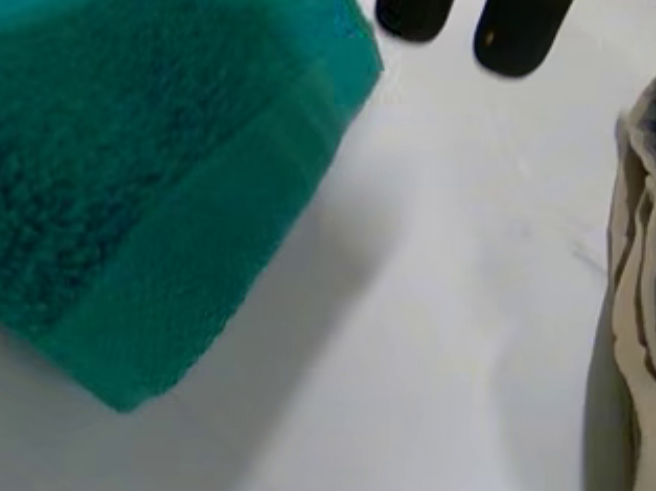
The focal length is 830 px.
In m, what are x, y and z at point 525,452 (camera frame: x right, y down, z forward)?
(0.045, 0.048, 0.205)

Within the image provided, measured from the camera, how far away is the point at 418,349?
0.674ft

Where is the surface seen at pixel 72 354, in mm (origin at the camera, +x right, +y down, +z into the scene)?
(-45, 19, 140)

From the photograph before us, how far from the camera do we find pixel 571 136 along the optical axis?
340 mm

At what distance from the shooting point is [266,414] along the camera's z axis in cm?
16.6

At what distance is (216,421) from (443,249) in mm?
102

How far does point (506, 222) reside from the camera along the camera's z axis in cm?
26.7

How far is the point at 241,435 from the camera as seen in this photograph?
6.27 inches

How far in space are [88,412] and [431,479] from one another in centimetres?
7.6

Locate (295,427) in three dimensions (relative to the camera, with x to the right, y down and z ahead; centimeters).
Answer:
(-0.7, 3.6, 16.8)

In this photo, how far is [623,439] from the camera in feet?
0.750

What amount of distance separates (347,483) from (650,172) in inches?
7.74

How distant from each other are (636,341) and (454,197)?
0.208ft

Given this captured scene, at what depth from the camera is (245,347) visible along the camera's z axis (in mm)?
173

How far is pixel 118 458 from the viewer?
14.0 centimetres

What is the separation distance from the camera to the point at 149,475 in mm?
142

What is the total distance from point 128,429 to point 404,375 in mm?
74

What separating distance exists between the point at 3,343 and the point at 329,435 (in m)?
0.069
